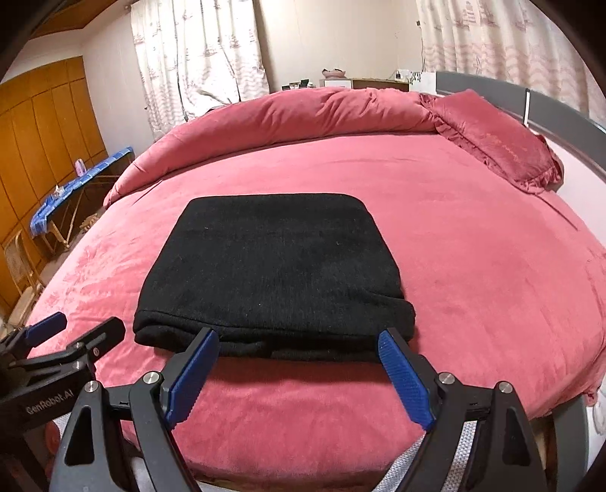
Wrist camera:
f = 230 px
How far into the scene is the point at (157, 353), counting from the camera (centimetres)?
about 27.5 centimetres
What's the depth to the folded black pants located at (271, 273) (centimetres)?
about 27.8 centimetres
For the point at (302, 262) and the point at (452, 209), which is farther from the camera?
the point at (452, 209)
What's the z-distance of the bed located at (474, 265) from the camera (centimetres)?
about 32.2 centimetres
